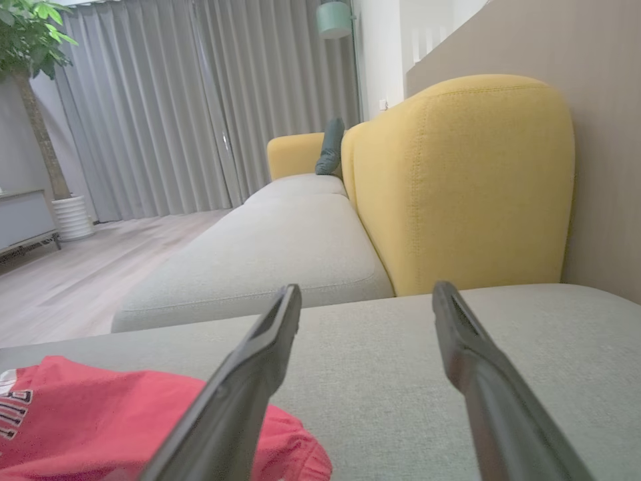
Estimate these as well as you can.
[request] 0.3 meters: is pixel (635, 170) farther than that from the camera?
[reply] yes
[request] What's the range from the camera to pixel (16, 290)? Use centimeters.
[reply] 201.0 centimeters
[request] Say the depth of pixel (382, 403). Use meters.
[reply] 0.257 meters
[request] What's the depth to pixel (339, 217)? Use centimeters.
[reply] 110.0 centimeters
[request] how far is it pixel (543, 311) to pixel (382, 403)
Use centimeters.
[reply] 25.0 centimeters
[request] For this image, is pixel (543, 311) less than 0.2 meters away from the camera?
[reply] no
